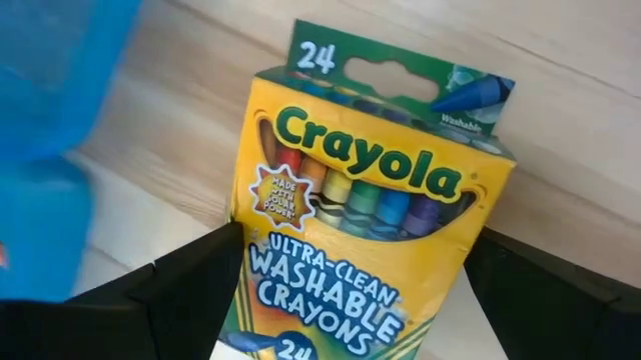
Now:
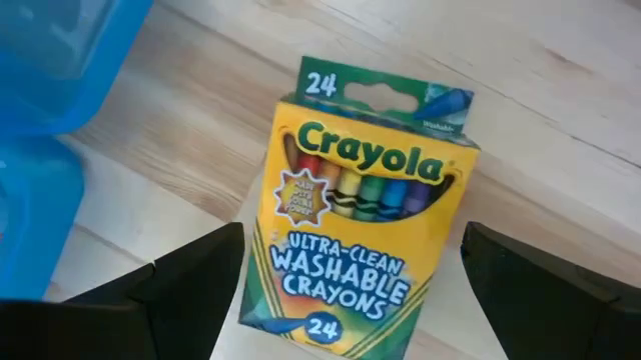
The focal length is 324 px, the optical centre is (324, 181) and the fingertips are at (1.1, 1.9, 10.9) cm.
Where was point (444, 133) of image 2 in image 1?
[467, 133]
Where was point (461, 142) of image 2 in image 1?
[489, 148]
